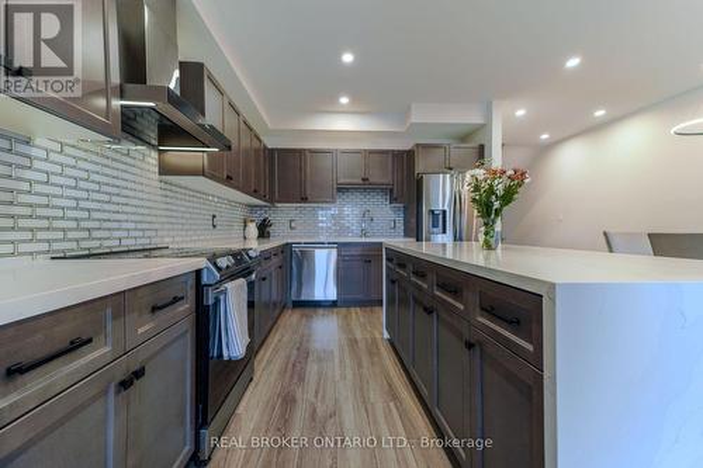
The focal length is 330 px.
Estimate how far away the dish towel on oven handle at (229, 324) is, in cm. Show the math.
Opposite edges: (230, 281), (230, 360)
True span ≈ 37.0 cm
Span in pixels = 360 − 281 = 79 px
Distance = focal length × true span ÷ span in pixels = 330 × 37.0 ÷ 79 = 154.6 cm
